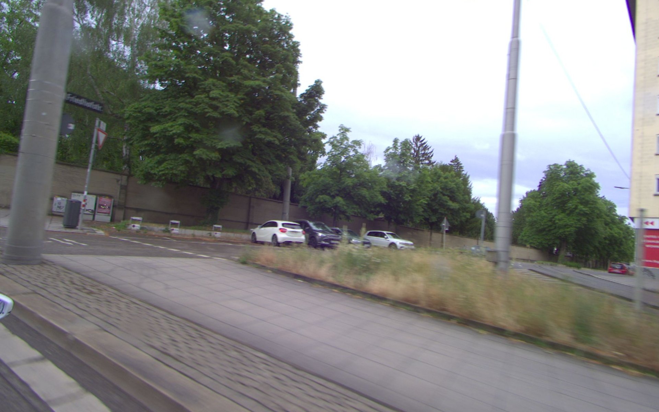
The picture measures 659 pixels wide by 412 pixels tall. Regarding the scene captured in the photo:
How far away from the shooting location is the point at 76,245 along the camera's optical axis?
9.26 m

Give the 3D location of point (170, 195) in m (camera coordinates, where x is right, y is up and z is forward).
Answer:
(-10.80, 1.25, 22.80)

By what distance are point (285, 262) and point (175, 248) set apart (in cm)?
499

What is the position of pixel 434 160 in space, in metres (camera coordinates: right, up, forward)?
(22.90, 11.64, 75.37)

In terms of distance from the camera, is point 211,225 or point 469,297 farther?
point 211,225

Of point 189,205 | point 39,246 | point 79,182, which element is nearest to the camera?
point 39,246

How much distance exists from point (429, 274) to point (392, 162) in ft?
79.9

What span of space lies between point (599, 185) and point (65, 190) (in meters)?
69.8

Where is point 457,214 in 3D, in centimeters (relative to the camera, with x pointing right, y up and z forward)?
(1309, 7, 3514)

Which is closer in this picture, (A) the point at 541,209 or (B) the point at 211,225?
(B) the point at 211,225

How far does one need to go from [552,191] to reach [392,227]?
135 ft

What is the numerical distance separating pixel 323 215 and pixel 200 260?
73.5ft

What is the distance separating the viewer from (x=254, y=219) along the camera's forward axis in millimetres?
26658

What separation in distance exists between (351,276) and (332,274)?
836mm

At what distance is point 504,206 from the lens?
32.2ft

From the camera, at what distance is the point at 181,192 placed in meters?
23.2

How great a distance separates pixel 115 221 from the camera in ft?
67.7

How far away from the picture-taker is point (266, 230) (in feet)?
64.0

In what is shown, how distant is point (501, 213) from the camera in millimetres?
9869

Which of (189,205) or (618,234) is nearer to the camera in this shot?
(189,205)

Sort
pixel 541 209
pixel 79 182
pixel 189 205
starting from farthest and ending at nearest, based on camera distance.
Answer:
1. pixel 541 209
2. pixel 189 205
3. pixel 79 182

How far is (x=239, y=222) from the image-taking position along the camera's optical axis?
84.6ft

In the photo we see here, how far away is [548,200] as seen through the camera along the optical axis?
60161mm
